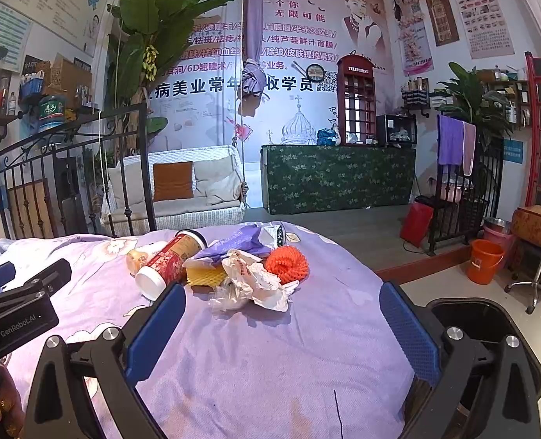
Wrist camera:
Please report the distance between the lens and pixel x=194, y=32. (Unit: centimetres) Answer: About 218.2 centimetres.
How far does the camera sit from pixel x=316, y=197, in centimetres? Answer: About 254.8 centimetres.
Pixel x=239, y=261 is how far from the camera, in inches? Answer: About 12.9 inches.
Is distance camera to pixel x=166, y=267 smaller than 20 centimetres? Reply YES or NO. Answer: NO.
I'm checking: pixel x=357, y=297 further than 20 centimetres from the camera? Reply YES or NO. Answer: YES.
